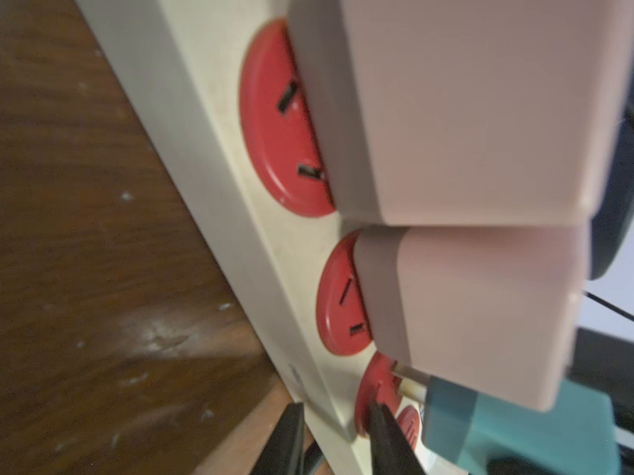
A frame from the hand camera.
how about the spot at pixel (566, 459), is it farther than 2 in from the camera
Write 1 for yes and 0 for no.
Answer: 1
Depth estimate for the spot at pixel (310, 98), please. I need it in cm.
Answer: approx. 5.9 cm
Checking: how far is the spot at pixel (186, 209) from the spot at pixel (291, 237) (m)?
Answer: approx. 0.031 m
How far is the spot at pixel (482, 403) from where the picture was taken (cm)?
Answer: approx. 7.7 cm
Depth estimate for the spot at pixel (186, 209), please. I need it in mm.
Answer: approx. 76 mm
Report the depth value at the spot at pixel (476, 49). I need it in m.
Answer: approx. 0.040 m
